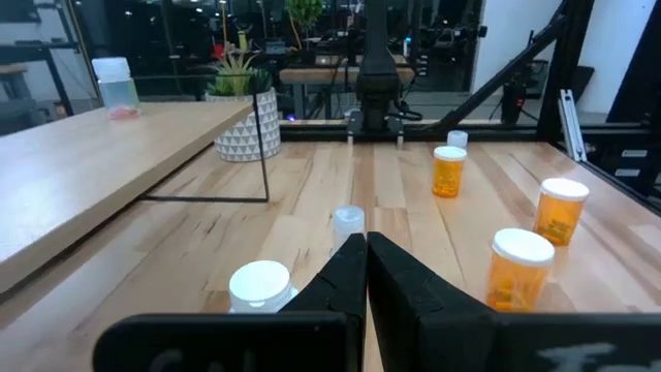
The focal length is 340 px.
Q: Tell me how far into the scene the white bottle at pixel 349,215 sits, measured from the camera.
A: About 13.3 inches.
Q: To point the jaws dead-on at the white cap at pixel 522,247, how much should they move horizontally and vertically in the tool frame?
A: 5.5 inches to the right; 3.1 inches down.
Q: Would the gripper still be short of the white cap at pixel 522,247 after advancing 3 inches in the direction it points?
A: Yep.
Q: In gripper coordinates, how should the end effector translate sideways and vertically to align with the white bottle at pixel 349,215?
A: 0.2 inches to the right; 3.3 inches down.
